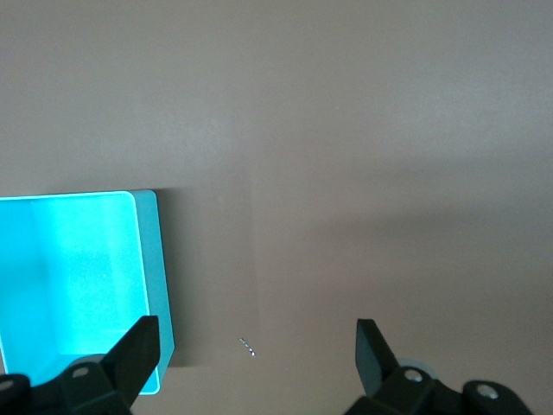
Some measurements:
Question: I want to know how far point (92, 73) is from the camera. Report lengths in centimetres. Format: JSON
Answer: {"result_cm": 53.7}

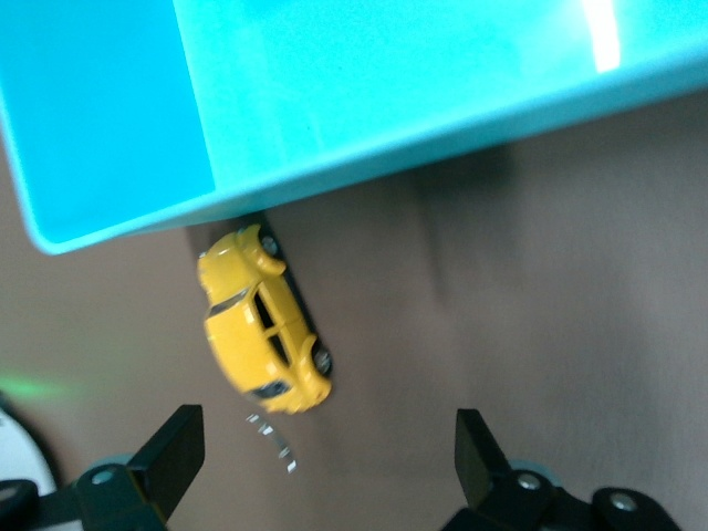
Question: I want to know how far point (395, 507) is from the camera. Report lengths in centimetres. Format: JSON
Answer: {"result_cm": 24.0}

